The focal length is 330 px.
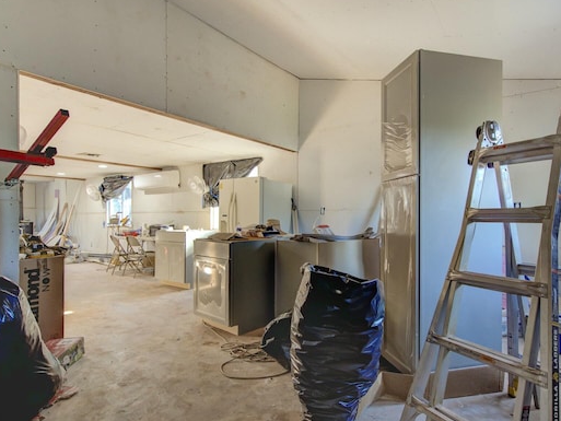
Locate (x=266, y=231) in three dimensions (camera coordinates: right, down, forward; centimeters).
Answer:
(-14, 21, 342)

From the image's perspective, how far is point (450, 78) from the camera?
6.49ft

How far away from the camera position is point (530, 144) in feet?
4.29

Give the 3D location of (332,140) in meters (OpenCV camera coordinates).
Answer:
(0.70, -0.93, 4.42)

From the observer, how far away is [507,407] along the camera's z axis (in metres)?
1.86

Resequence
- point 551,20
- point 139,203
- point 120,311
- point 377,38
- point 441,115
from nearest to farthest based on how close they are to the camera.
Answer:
point 441,115 < point 551,20 < point 377,38 < point 120,311 < point 139,203

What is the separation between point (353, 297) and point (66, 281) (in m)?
5.94

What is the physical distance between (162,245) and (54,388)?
3.80 m

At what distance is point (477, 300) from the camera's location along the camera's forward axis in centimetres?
198

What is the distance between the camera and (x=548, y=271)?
44.1 inches

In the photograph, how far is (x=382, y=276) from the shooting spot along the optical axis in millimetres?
2316

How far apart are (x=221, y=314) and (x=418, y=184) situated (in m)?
2.13

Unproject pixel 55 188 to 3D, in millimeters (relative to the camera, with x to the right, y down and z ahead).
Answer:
(-6477, -622, 10067)

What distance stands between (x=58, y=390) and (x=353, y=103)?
13.1 feet

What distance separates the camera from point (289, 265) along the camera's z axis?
3.05 m

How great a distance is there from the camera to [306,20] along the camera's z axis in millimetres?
3002

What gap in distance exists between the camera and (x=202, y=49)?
10.9 feet

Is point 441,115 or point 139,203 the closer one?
point 441,115

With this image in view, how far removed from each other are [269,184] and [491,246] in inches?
120

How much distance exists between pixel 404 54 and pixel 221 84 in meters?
1.89

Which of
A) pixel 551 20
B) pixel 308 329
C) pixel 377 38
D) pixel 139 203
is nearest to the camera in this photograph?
pixel 308 329

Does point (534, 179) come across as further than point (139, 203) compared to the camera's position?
No

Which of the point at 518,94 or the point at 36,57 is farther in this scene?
the point at 518,94
